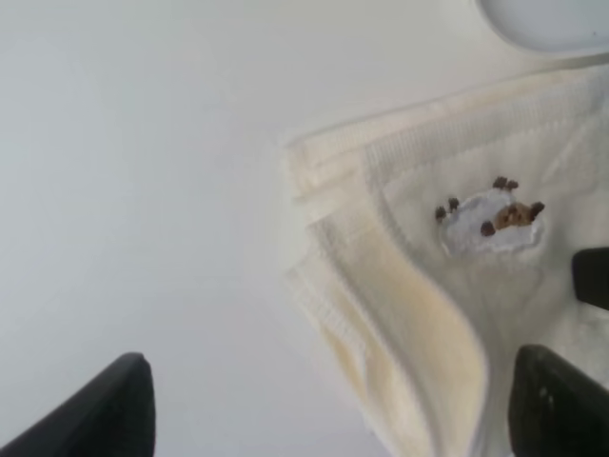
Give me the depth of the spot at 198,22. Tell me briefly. Around 22.9 cm.
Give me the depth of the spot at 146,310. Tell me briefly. Around 25.4 cm.
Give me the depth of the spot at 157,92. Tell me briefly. Around 23.5 cm.
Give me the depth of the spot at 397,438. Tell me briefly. Around 26.2 cm.
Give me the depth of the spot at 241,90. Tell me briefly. Around 23.5 cm.
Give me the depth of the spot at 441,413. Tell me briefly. Around 25.5 cm.
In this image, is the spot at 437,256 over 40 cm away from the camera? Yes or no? no
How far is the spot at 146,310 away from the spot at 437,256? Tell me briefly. roughly 12.8 cm
